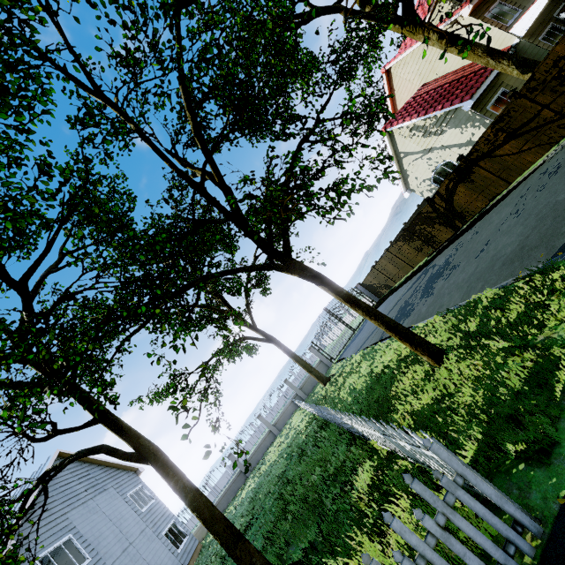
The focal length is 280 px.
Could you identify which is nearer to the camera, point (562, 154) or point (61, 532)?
point (562, 154)

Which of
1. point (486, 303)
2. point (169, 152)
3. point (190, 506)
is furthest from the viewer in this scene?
point (169, 152)

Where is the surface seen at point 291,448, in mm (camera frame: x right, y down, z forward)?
(439, 7883, 13383)

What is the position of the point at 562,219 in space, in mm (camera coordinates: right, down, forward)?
(6000, -1351, 6047)

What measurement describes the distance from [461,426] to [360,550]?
2462 mm

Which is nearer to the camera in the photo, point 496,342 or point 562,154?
point 496,342

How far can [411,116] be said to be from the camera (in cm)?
1556

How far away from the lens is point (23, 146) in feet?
19.4

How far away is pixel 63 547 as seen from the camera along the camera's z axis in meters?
11.3

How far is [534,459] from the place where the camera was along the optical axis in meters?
3.02

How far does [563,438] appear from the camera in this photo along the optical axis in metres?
2.90

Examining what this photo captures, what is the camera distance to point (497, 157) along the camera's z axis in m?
11.4

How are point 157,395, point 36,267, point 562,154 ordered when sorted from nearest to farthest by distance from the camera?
point 36,267
point 562,154
point 157,395

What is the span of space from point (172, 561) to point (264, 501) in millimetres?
8754

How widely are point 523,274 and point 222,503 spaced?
75.8ft

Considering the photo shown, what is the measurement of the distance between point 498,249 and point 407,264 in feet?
38.9

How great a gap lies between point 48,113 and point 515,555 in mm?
7056

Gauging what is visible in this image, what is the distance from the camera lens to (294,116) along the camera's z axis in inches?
251

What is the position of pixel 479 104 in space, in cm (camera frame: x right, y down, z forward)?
(960, -865, 1374)

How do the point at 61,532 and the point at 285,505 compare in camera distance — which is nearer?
the point at 285,505

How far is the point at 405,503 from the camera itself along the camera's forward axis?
12.7ft

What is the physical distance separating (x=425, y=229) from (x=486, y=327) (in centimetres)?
1238

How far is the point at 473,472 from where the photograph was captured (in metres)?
2.70
